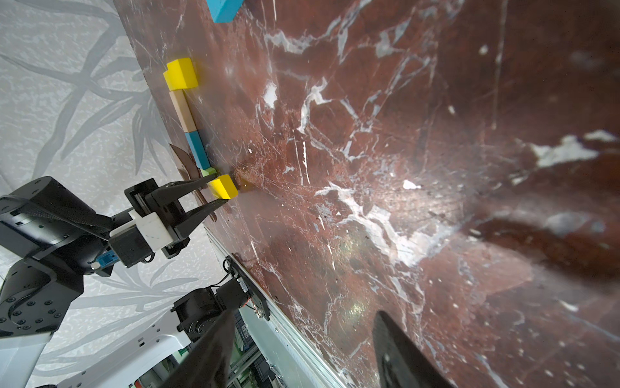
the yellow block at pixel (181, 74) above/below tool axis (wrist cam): up: 92 millimetres
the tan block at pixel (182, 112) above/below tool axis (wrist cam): up: 43 millimetres
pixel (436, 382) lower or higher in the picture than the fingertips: lower
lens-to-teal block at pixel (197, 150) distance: 365 millimetres
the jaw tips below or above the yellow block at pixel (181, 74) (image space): below
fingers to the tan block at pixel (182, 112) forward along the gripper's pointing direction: 295 millimetres
